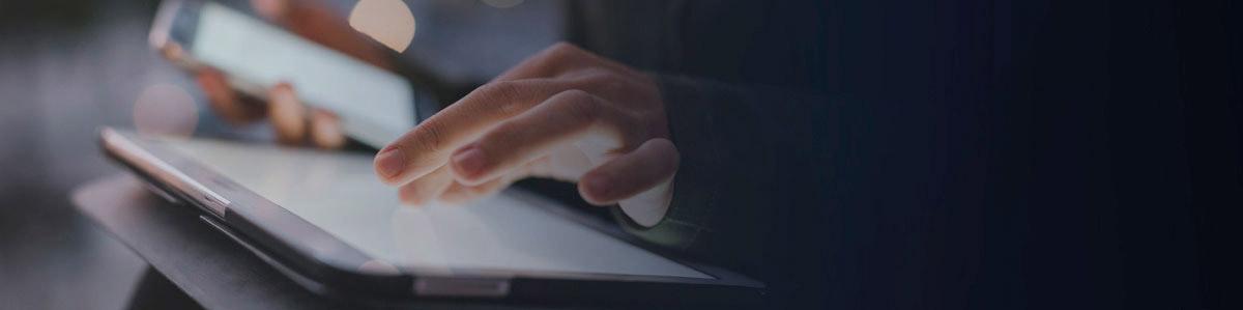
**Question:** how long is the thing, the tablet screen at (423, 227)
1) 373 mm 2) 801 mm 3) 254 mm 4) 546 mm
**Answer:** 3

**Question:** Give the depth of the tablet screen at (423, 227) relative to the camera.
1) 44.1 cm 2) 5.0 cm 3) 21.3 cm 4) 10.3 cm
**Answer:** 1

